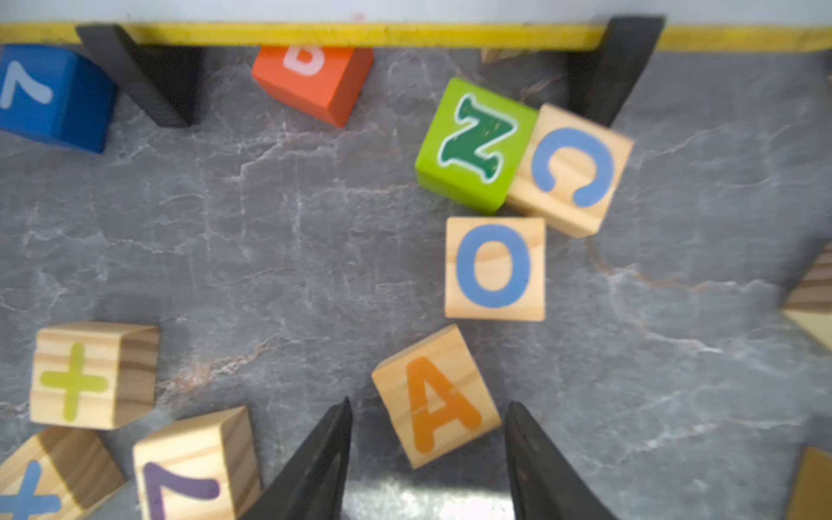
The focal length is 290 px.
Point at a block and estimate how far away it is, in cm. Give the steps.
Location: (435, 396)
Opposite edges: (390, 417), (480, 374)
Span in pixels = sqrt((480 - 390)**2 + (417 - 374)**2) = 100 px
Actual span ~ 3.1 cm
Distance = focal length * actual span / span in pixels = 290 * 3.1 / 100 = 9.0 cm
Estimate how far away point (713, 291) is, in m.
0.10
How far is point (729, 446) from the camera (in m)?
0.10
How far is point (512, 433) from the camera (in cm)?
8.6
